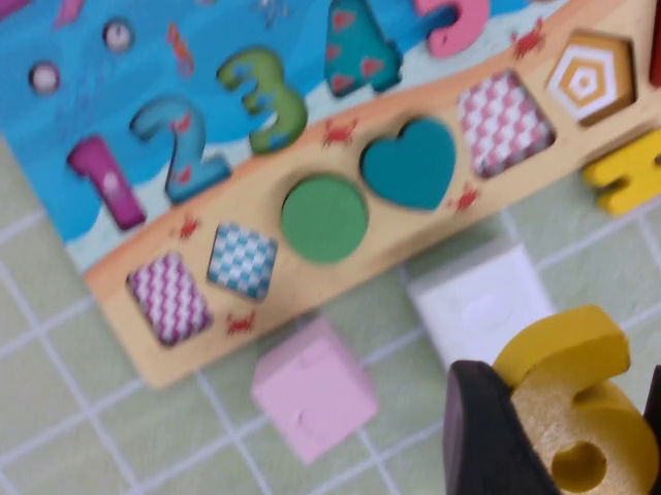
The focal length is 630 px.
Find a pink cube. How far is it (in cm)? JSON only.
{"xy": [314, 388], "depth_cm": 23.3}
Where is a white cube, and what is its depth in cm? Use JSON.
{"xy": [482, 303], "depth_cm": 23.8}
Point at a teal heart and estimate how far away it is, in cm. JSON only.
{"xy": [411, 163], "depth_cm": 24.7}
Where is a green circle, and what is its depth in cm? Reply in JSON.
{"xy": [324, 217], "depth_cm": 25.0}
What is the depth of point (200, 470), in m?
0.27
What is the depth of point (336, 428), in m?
0.23
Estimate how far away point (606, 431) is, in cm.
11.0
